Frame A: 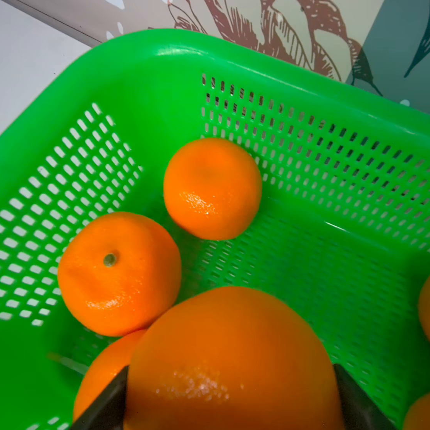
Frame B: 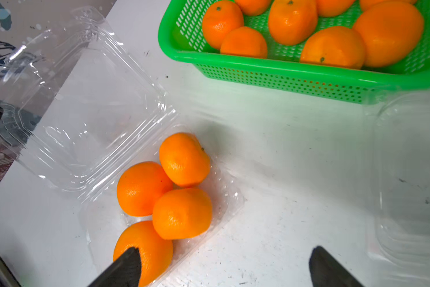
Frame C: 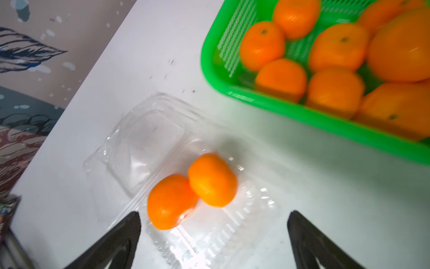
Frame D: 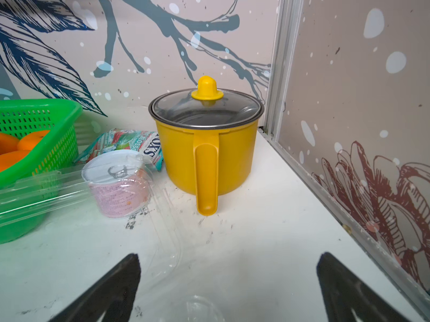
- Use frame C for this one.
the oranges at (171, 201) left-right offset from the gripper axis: 6cm to the left.
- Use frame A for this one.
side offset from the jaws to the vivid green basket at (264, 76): 2cm to the right.
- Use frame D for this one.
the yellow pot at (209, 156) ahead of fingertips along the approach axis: 12cm.
